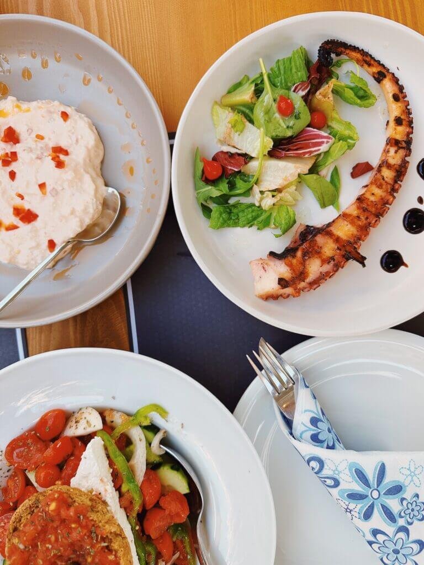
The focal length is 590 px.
I'd like the distance from the camera to the grilled octopus tentacle at pixel (359, 216). Answer: 44.9 centimetres.
how wide the cherry tomato at pixel (25, 451) is? Answer: 2.7 centimetres.
In the real world, how wide is the silver fork at pixel (276, 378)? Answer: 2.6 centimetres.
The grilled octopus tentacle at pixel (359, 216), length end to end? Answer: 18.0 centimetres.
